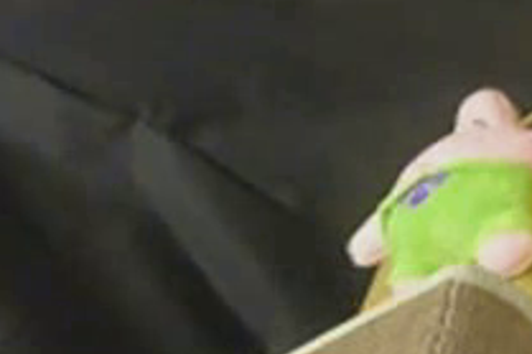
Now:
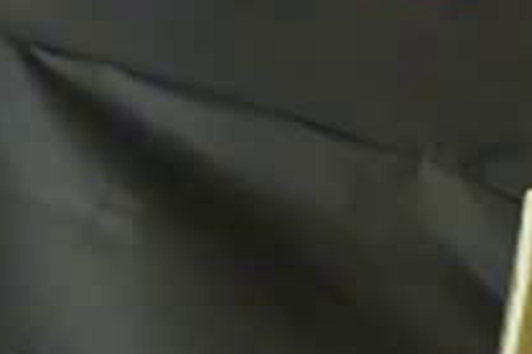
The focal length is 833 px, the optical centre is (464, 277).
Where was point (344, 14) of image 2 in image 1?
out of view
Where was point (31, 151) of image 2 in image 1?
out of view
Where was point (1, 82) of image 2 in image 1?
out of view
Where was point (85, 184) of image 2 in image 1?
out of view
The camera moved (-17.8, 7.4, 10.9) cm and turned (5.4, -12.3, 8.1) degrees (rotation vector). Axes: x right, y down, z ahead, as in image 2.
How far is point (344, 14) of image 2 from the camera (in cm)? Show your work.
Match in image 1: out of view, so can't triangulate
Estimated depth ≈ 85.3 cm
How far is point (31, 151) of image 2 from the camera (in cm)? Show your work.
Match in image 1: out of view, so can't triangulate
Estimated depth ≈ 87.5 cm
